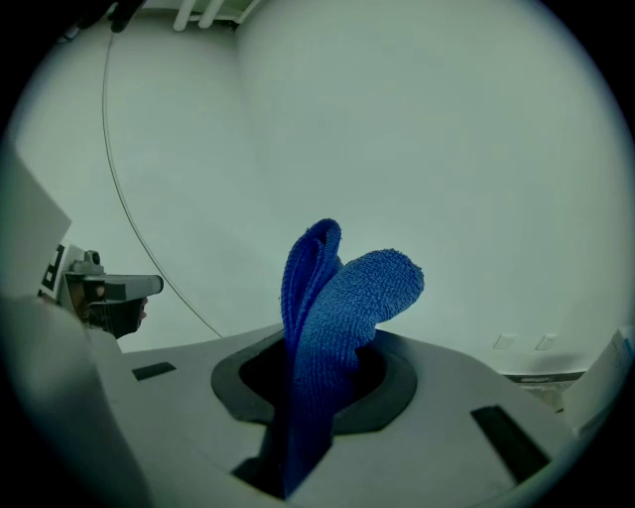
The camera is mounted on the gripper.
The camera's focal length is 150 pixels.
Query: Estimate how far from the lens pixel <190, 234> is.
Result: Looks like 60.4 cm.
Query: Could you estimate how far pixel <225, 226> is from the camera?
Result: It's 74.4 cm away.
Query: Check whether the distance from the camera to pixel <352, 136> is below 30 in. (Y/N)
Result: Y.
